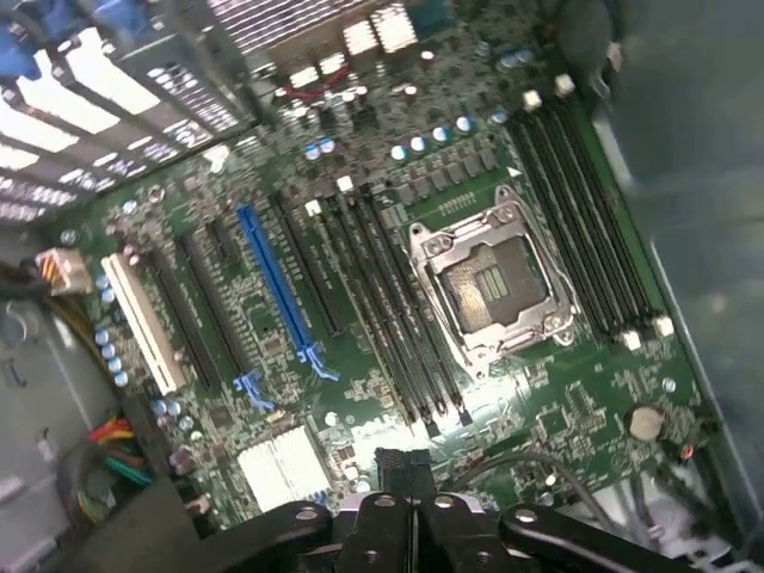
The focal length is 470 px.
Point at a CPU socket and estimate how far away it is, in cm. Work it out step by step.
Position in the image: (492, 279)
Opposite edges: (467, 218), (523, 347)
Apparent size = √((523 − 467)² + (347 − 218)²) = 141 px
Physical size ≈ 8.3 cm
Distance from the camera = focal length × physical size / apparent size = 470 × 8.3 / 141 = 27.7 cm
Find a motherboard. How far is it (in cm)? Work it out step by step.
Position in the image: (404, 265)
Opposite edges: (125, 400), (620, 197)
Apparent size = √((620 − 125)² + (400 − 197)²) = 535 px
Physical size ≈ 31.4 cm
Distance from the camera = focal length × physical size / apparent size = 470 × 31.4 / 535 = 27.6 cm
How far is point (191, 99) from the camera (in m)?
0.218
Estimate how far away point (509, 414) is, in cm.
28.4
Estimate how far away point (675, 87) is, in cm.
20.4
